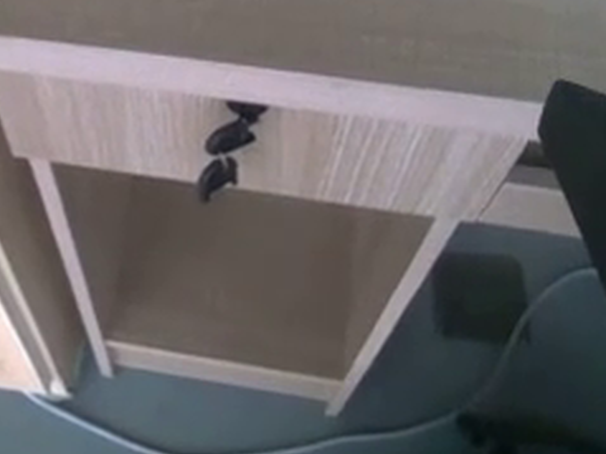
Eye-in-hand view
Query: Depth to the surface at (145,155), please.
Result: Estimated at 19.5in.
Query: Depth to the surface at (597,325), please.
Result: Estimated at 46.0in.
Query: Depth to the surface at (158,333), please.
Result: Estimated at 37.5in.
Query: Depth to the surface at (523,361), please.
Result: Estimated at 44.6in.
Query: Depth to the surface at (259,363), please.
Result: Estimated at 37.7in.
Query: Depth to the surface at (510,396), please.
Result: Estimated at 43.7in.
